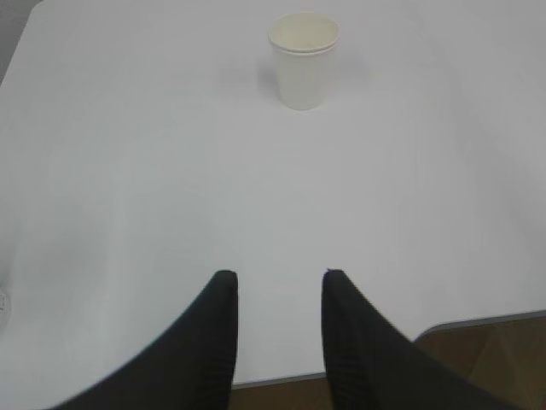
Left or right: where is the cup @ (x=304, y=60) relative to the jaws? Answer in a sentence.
In the photo, the cup @ (x=304, y=60) is found to the right of the gripper.
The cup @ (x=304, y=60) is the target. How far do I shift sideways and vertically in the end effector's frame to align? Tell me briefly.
Move 2.8 cm right and 4.3 cm up.
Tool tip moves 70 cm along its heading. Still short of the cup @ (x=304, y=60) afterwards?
no
